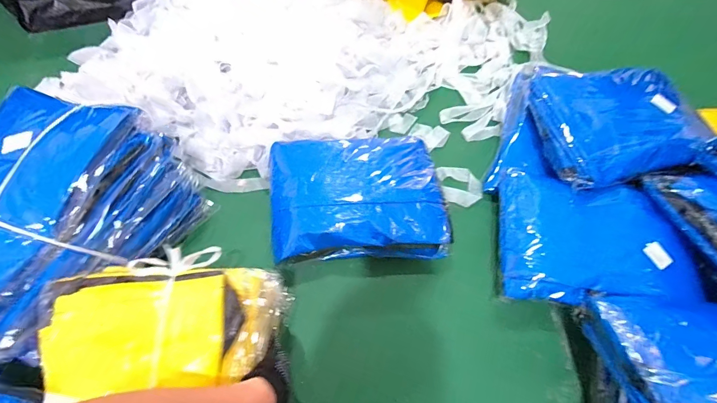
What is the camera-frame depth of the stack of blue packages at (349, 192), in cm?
66.5
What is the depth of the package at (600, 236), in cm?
59.8
